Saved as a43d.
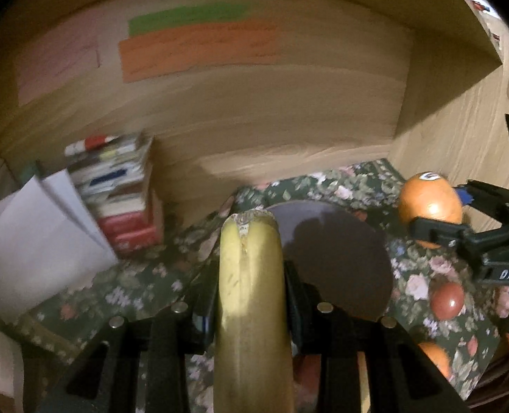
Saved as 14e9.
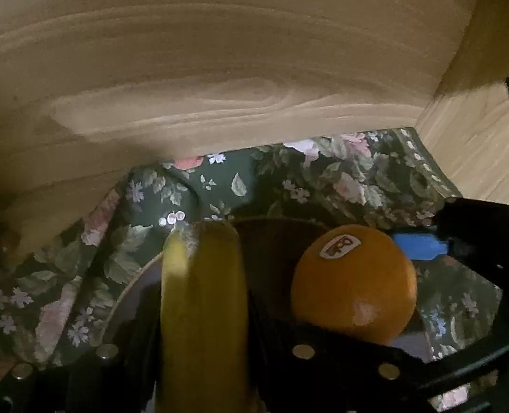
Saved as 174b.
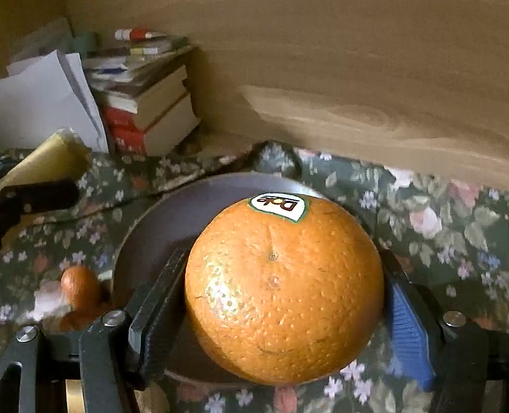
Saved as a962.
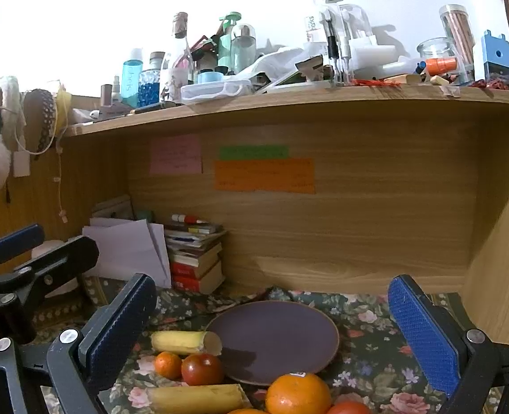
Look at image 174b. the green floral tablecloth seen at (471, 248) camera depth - 24.4 centimetres
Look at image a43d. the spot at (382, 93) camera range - 32.9 centimetres
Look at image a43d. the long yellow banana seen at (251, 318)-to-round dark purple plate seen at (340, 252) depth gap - 17.6 centimetres
